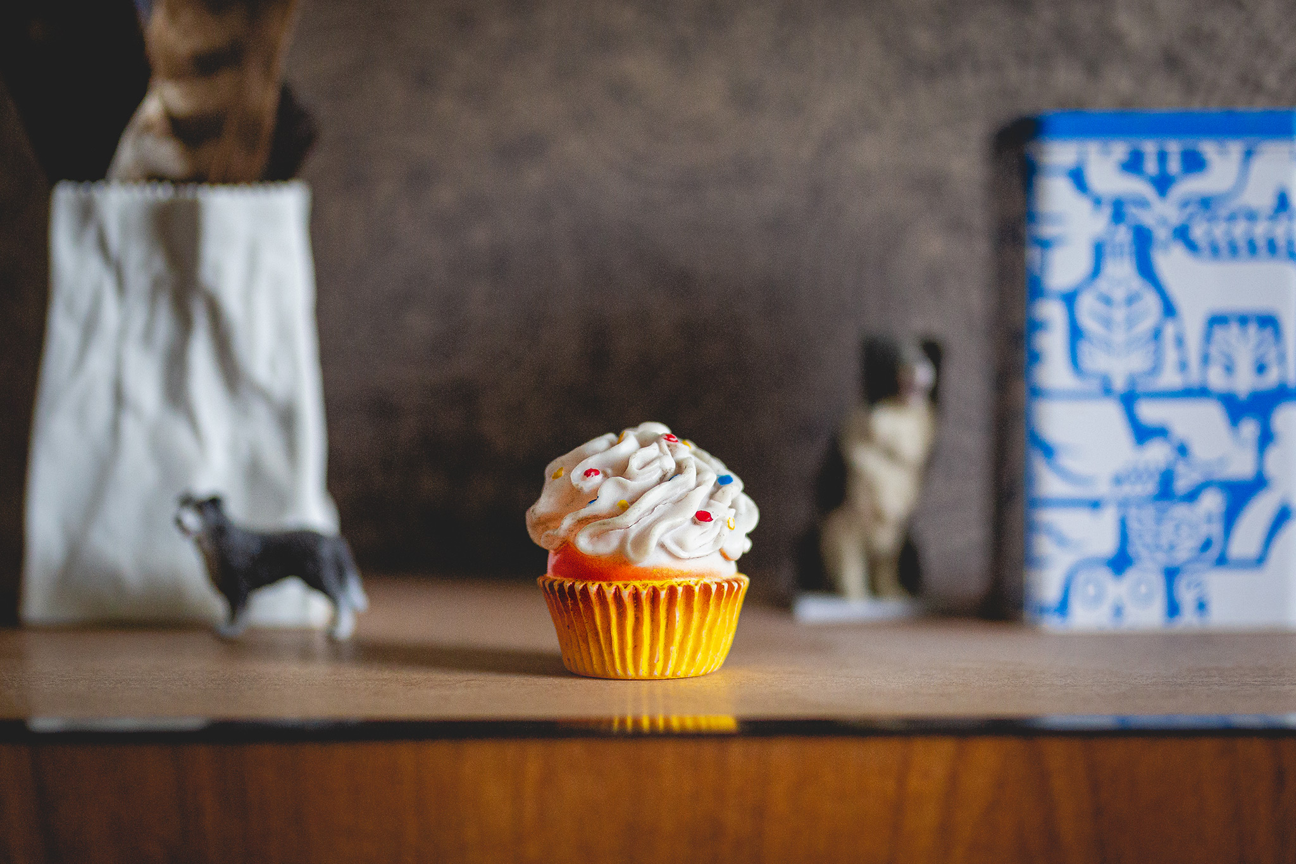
I wonder if the white frosting swirl is further away from the camera than the standing animal figurine at pixel column 881, row 469. Return a boolean. -> False
Which one is deeper in the image, the black and white dog figurine at pixel column 271, row 563 or the cupcake? -> The black and white dog figurine, by depth.
Could you estimate how far the yellow paper cupcake liner is from the camera in millimeters? -> 391 mm.
